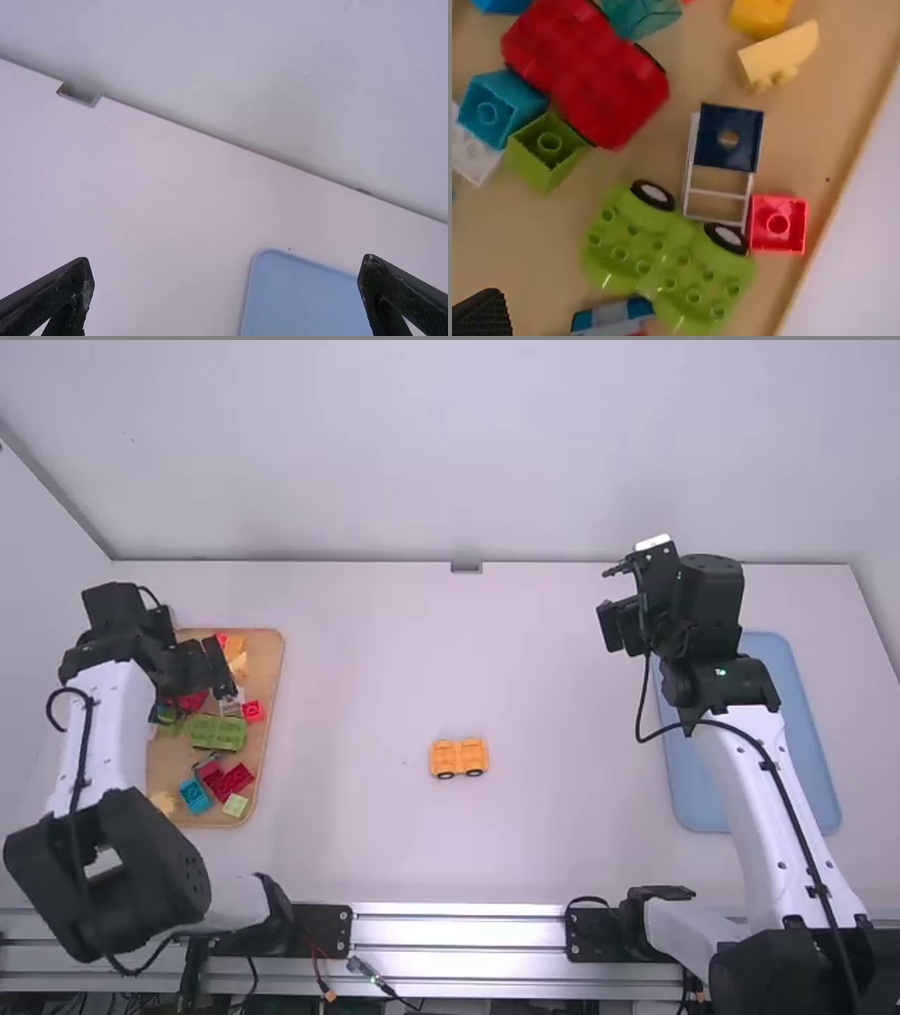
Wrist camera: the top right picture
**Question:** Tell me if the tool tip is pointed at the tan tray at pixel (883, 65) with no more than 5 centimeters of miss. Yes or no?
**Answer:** No.

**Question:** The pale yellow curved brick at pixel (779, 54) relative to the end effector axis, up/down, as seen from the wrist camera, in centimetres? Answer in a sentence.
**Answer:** Aligning the fingers with the pale yellow curved brick at pixel (779, 54), as seen in the wrist camera, takes a vertical move of 1.9 centimeters up.

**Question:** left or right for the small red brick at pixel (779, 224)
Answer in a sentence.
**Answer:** Aligning the TCP with the small red brick at pixel (779, 224) requires a shift to the right.

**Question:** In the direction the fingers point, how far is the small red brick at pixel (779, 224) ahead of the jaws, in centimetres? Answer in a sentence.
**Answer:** The fingertips would draw level with the small red brick at pixel (779, 224) after a forward move of 13.3 centimeters.

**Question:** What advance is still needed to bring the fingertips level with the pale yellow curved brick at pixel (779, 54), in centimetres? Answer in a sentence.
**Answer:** Depth-wise, along the approach, the pale yellow curved brick at pixel (779, 54) lies in front of the fingers by 16.9 centimeters.

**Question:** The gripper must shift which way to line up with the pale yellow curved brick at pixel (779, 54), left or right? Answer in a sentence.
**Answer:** To grasp the pale yellow curved brick at pixel (779, 54), the jaws have to slide right.

